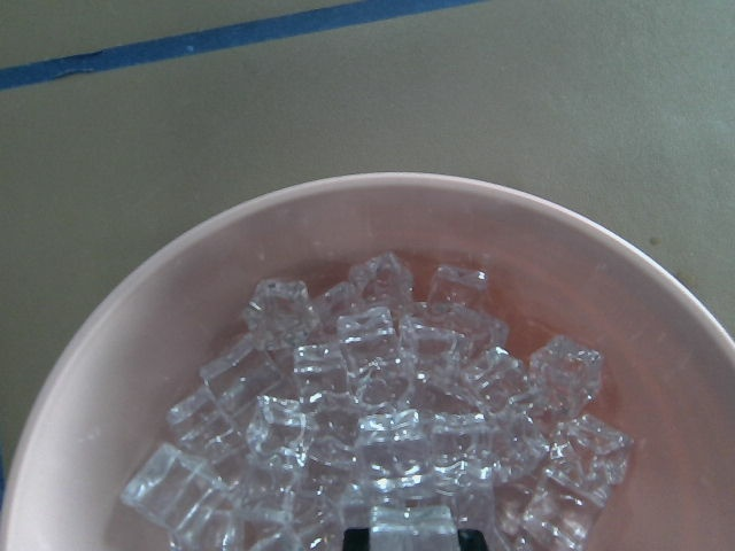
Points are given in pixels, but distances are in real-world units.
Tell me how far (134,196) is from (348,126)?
10.2 centimetres

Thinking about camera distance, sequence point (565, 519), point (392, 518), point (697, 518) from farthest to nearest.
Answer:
point (565, 519), point (697, 518), point (392, 518)

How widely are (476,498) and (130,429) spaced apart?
115mm

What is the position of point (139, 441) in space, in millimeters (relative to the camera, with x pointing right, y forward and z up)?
(-78, 180, -57)

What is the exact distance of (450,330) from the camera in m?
0.19

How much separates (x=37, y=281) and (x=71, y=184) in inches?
1.87

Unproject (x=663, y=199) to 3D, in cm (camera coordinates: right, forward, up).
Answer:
(12.8, 23.0, 3.2)

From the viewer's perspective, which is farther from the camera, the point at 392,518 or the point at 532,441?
the point at 532,441

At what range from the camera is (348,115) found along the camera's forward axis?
239 millimetres

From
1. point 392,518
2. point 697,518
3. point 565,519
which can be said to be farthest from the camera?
point 565,519

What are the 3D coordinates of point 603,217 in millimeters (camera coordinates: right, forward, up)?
(102, 231, 25)

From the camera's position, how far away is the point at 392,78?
0.24 metres

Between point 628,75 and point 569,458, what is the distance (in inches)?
6.52

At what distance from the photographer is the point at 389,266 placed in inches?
7.31

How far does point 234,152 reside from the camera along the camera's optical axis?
0.24 m

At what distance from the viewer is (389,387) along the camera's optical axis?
7.33 inches

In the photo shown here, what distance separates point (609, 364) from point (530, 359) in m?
0.03

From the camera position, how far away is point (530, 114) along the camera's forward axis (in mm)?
235

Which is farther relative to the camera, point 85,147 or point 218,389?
point 85,147

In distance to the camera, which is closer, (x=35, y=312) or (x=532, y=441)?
(x=532, y=441)

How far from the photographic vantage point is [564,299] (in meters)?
0.17

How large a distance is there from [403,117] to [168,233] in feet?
0.39

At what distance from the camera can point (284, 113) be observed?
0.789 feet
